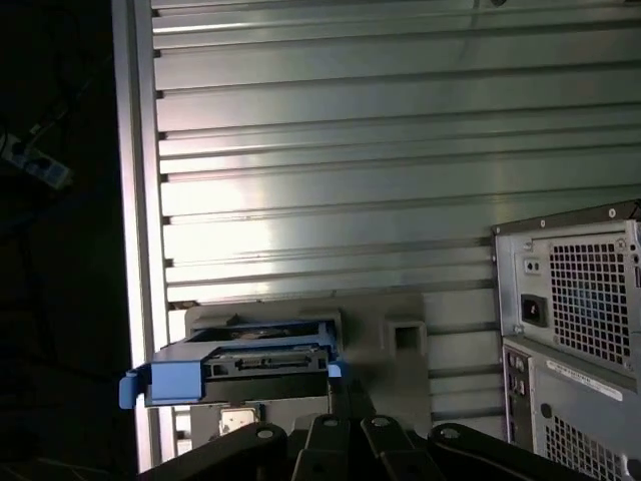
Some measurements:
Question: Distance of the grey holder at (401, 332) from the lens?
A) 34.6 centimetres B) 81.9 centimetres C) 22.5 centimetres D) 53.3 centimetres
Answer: A

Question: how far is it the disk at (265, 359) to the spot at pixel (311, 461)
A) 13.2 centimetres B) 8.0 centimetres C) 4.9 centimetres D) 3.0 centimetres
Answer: A

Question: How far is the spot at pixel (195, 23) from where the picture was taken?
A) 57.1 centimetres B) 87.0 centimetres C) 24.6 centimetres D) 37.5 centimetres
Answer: D

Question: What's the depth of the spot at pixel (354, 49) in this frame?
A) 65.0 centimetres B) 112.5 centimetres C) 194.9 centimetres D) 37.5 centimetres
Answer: D

